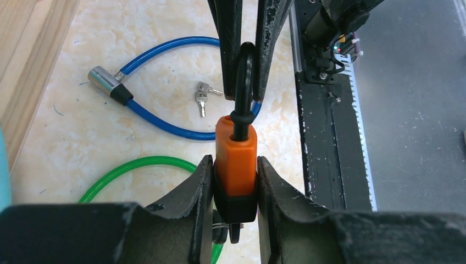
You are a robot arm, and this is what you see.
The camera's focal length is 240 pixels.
the orange lock depth estimate: 10 cm
